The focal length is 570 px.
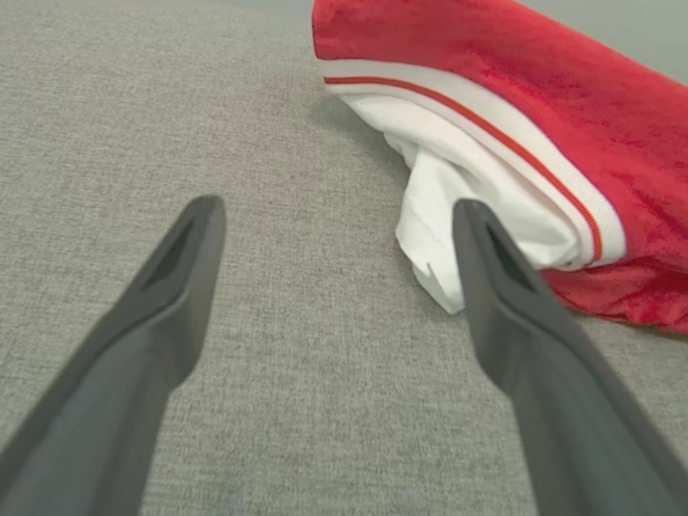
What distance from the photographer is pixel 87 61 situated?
11.19 inches

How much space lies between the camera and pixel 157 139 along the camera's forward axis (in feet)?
0.814

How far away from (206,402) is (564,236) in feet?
0.430

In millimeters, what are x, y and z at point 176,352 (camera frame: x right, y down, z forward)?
(-25, 14, 84)

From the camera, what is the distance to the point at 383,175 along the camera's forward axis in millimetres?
259

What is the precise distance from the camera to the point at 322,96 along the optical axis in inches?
11.78

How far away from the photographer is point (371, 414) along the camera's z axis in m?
0.183

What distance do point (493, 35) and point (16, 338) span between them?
0.645 feet

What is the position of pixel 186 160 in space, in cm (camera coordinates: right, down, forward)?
(-6.9, -4.3, 24.1)

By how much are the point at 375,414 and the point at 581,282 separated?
0.093m

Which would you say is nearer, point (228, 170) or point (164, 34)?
point (228, 170)

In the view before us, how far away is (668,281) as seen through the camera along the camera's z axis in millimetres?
215

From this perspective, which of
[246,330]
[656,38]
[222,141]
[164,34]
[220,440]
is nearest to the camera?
[220,440]

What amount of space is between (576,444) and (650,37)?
2.652ft

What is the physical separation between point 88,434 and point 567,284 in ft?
0.614

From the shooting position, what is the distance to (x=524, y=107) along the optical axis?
0.706 ft

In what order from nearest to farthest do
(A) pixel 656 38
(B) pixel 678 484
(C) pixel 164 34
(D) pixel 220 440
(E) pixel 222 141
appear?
(B) pixel 678 484 < (D) pixel 220 440 < (E) pixel 222 141 < (C) pixel 164 34 < (A) pixel 656 38

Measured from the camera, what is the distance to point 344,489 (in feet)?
0.551

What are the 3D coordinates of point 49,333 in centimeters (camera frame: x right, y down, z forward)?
(-9.3, 2.4, 17.8)

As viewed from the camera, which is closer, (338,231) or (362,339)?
(362,339)

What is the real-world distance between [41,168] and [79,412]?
191 millimetres

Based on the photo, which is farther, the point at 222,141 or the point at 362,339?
the point at 222,141

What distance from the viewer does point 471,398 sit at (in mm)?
193
